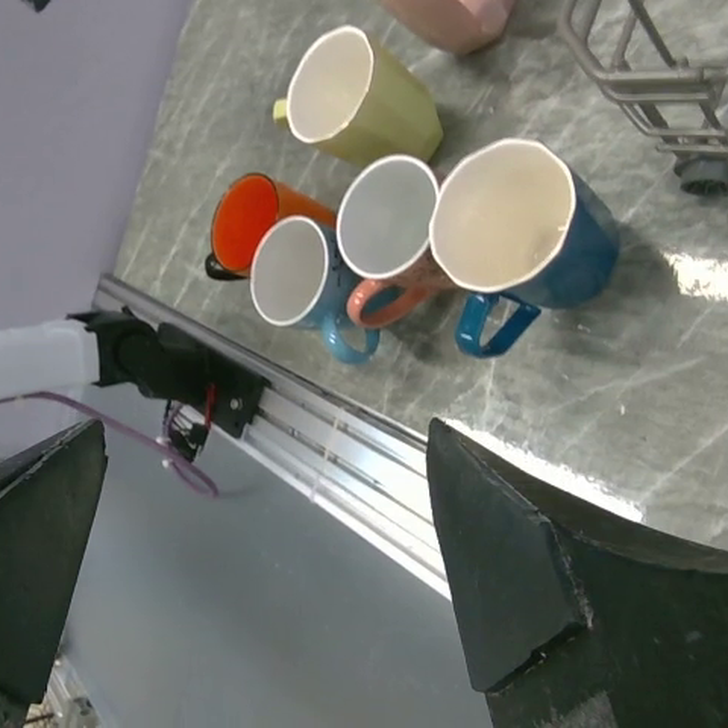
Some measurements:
(1) Moving the orange cup @ (257, 200) toward the mug @ (522, 234): is that a move to the left or to the right in this view?
Solution: right
(2) Is the yellow-green cup @ (340, 91) wider than a width of 14 cm? Yes or no?
Solution: No
(3) Against the yellow-green cup @ (340, 91), is the mug @ (522, 234) down or up in the picture?
Solution: down
(4) Going from the yellow-green cup @ (340, 91) to the orange cup @ (257, 200), what are the camera-frame left/right, up/down and forward/back distances? In centimeters, please. Use signs: + is right and down and forward.
Solution: (-6.7, 6.1, 8.6)
(5) hey, quick one: if someone slid the mug @ (522, 234) over to the orange cup @ (257, 200), would it be getting closer to the camera or farther from it?
Solution: farther
